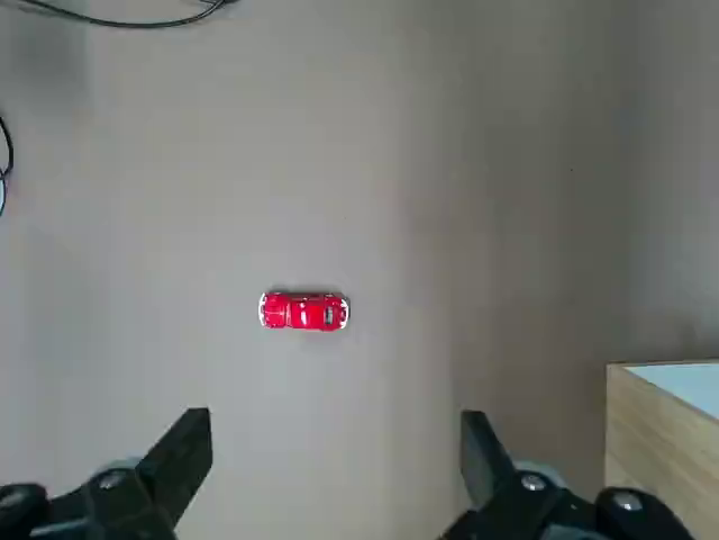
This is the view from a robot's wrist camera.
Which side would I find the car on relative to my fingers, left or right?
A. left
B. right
A
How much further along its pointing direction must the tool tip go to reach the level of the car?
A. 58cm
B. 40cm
B
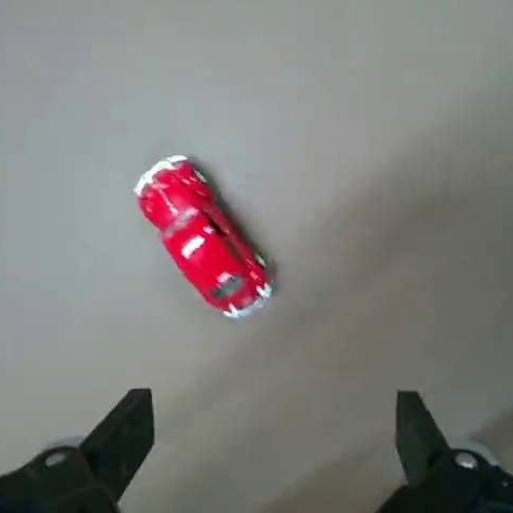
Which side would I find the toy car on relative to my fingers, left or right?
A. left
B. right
A
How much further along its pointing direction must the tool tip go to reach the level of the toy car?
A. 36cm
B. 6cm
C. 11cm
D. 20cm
C
